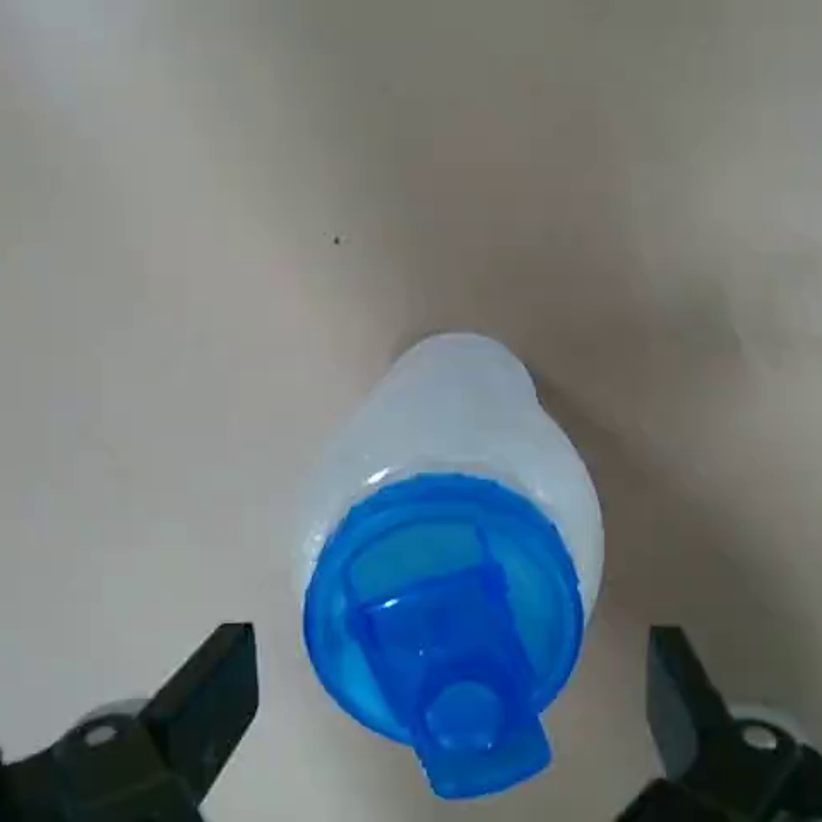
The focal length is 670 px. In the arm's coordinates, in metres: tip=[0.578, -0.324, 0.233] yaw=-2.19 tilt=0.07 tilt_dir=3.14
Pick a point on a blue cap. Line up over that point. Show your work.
Blue cap: at (440, 622)
Where the gripper would land: (455, 635)
Offset right in the picture: about -0.003 m
Offset up in the picture: about 0.013 m
Picture right, in the arm's axes = (cos(yaw), sin(yaw)) = (cos(-2.19), sin(-2.19)) = (-0.580, -0.814)
Picture up, in the arm's axes = (-sin(yaw), cos(yaw)) = (0.814, -0.580)
Move = offset right * picture right + offset up * picture up = -0.003 * (-0.580, -0.814) + 0.013 * (0.814, -0.580) = (0.012, -0.005) m
Target = tip + move = (0.578, -0.324) + (0.012, -0.005) = (0.590, -0.329) m
Distance to move = sqrt(0.012^2 + (-0.005)^2) = 0.013 m
Lined up before moving (within 0.02 m)? 0.013 < 0.02, so yes
